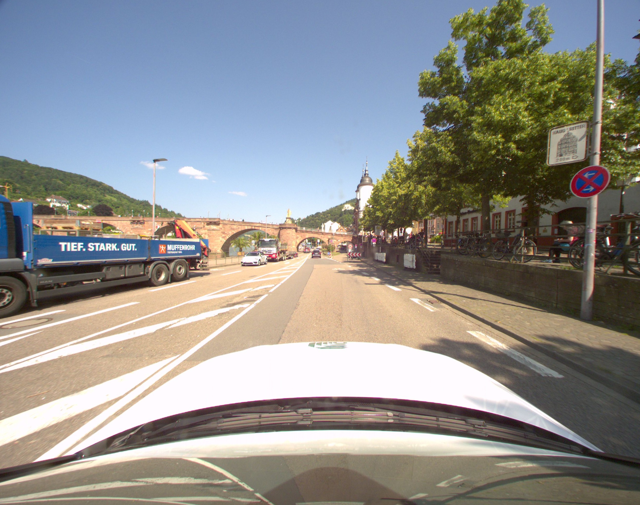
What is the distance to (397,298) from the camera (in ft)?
23.5

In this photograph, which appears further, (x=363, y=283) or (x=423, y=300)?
(x=363, y=283)

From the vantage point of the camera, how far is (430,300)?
6989 mm

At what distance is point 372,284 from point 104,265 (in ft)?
32.6

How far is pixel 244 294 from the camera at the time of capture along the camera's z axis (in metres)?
8.04

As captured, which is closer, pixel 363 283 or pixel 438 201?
pixel 363 283

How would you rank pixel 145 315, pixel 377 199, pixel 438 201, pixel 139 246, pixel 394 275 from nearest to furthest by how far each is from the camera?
pixel 145 315
pixel 139 246
pixel 394 275
pixel 438 201
pixel 377 199

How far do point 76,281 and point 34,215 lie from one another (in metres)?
2.32

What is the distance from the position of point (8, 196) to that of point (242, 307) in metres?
6.48

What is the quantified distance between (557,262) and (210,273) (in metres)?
16.6

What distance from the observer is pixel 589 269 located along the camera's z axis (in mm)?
5086

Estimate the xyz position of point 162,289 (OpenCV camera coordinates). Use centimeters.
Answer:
(-649, 152, 958)

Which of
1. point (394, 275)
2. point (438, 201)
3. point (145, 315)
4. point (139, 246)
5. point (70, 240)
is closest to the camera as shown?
point (145, 315)

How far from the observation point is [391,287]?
923 cm

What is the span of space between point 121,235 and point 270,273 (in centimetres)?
761

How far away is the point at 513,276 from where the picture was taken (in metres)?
6.94

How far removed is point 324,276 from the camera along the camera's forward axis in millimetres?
13493

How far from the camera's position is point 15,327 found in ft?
16.0

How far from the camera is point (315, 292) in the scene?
28.0 feet

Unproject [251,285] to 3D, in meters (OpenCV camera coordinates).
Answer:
(-3.07, 1.44, 10.05)

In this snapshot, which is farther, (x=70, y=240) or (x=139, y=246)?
(x=139, y=246)

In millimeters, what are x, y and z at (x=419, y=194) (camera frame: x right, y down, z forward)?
(6419, -3750, 16102)

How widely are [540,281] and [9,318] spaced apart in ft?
43.1
